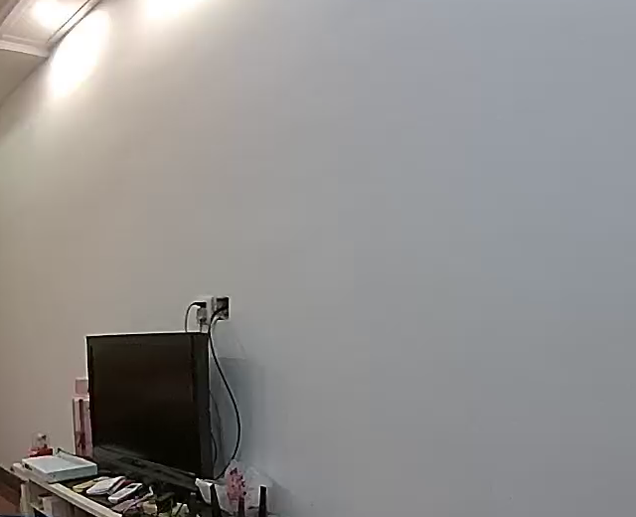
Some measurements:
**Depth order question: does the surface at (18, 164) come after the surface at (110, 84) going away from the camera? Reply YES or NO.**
YES

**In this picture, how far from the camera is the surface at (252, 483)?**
approximately 1.74 meters

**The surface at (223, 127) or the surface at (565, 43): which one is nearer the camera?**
the surface at (565, 43)

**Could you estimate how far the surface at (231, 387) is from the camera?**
approximately 1.88 meters

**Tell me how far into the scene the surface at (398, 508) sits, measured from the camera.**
approximately 1.40 meters

